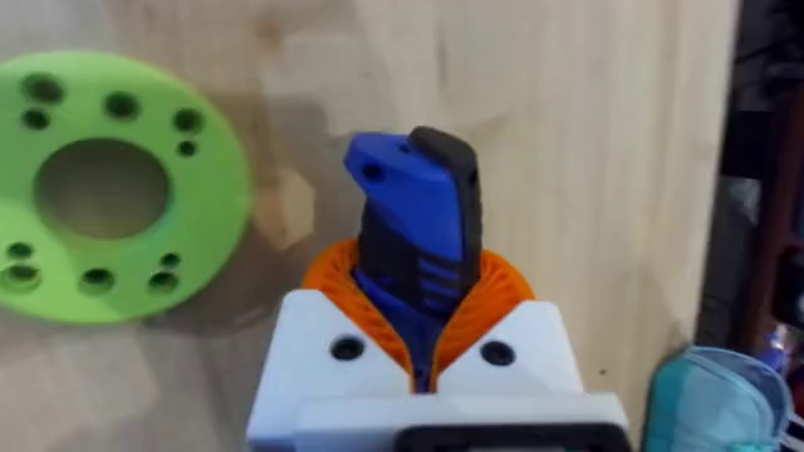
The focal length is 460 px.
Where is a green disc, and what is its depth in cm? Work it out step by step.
Location: (127, 199)
Edges: (124, 58), (124, 319)
Size in the image = 319 - 58 = 261 px
True size ~ 10.0 cm
Depth = focal length * true size / size in the image = 460 * 10.0 / 261 = 17.6 cm
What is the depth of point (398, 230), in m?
0.170
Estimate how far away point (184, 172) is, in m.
0.176
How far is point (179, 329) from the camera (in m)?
0.217
